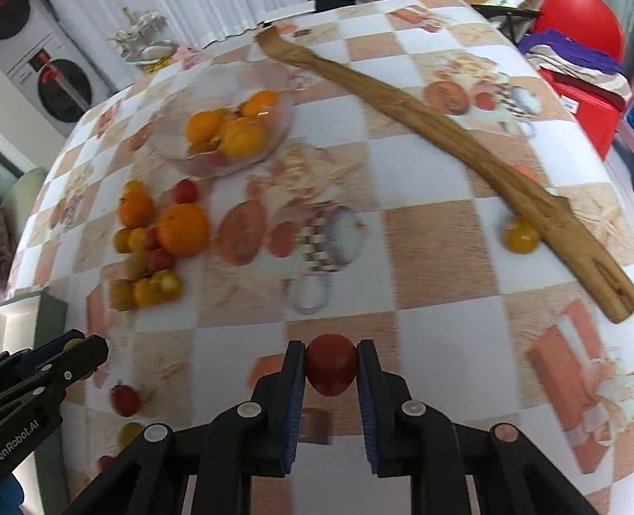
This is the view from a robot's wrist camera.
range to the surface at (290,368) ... 90 mm
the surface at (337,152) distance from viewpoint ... 223 mm
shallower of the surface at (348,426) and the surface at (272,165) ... the surface at (348,426)
